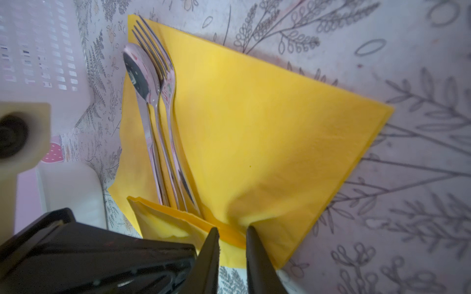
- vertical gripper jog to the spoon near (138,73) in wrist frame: up: 0.075 m
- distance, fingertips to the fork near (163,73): 0.119 m
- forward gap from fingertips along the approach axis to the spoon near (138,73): 0.077 m
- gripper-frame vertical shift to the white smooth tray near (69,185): down: 0.076 m
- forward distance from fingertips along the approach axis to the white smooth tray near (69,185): 0.133 m
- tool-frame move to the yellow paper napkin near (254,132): right: 0.012 m, up: 0.054 m, forward: 0.016 m
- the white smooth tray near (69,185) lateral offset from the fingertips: left: 0.241 m
